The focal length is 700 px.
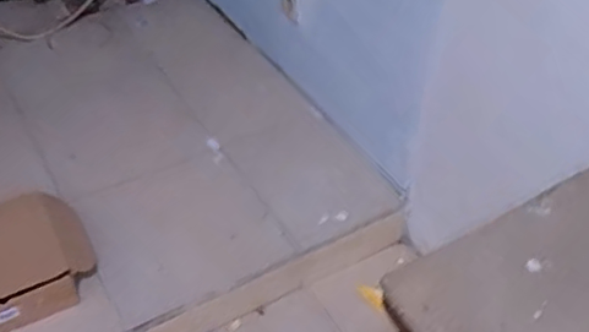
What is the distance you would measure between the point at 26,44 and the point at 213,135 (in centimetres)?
75.4

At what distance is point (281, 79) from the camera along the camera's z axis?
2064 mm

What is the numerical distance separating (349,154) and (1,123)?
0.97m

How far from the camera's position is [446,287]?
1.947ft

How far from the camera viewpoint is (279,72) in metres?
2.10

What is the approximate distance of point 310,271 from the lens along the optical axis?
1.62 m

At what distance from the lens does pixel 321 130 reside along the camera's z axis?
182.6 cm

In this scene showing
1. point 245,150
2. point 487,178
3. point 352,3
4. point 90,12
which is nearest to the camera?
point 487,178

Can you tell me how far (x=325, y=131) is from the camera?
181.9 centimetres

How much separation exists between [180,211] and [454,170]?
67.1cm

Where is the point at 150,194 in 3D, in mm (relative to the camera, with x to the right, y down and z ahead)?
(-365, 71, 1787)

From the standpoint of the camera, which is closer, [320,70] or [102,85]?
[320,70]

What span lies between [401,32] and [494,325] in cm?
104.1

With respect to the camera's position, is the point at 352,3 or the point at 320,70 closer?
the point at 352,3

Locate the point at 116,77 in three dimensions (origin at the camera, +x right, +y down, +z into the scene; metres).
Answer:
(-0.546, -0.272, 2.166)

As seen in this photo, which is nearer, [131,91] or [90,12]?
[131,91]

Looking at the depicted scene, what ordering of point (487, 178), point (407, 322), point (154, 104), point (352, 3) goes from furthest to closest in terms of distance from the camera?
point (154, 104) > point (352, 3) > point (487, 178) > point (407, 322)

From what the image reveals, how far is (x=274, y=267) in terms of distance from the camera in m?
1.61

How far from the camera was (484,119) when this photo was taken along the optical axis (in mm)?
1421

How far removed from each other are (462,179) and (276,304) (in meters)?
0.50

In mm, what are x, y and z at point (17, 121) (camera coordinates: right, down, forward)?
(-760, -122, 1946)

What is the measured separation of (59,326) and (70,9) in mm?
1364

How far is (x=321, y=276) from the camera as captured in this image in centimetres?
161.3
